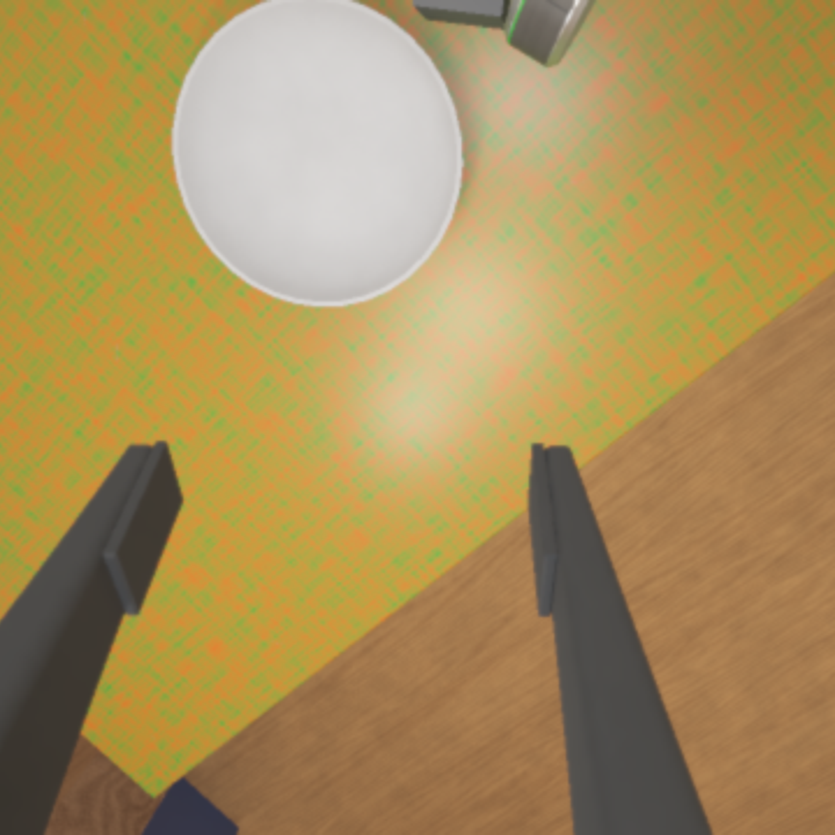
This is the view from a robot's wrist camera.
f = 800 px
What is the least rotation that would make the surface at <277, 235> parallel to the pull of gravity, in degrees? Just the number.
59
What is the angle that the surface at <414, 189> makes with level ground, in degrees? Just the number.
29
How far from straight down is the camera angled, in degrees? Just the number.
20
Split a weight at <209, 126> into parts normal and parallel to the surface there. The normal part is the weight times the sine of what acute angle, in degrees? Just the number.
44
